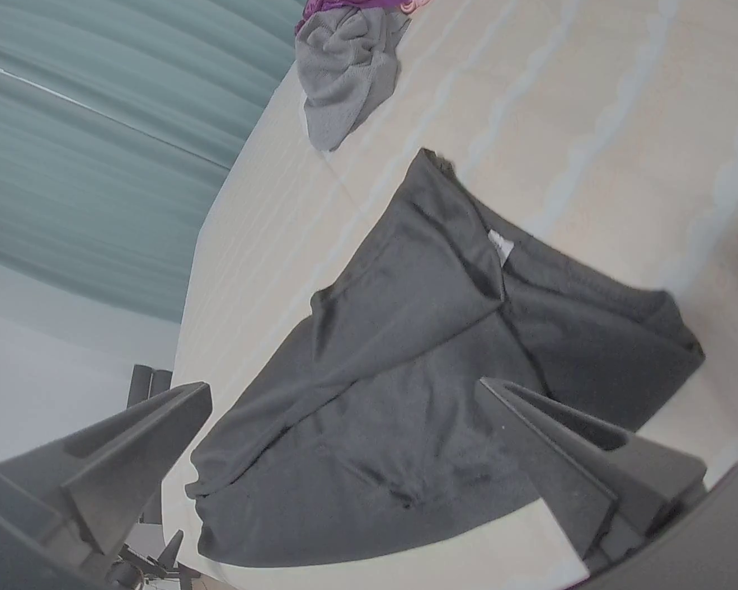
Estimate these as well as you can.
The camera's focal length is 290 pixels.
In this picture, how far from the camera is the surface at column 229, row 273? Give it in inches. Approx. 24.3 in
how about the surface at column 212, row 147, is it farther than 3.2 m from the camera No
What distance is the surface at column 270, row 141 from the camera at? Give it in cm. Approx. 70.2 cm
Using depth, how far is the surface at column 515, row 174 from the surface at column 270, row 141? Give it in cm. Approx. 73.7 cm
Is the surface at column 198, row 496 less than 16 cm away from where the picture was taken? No
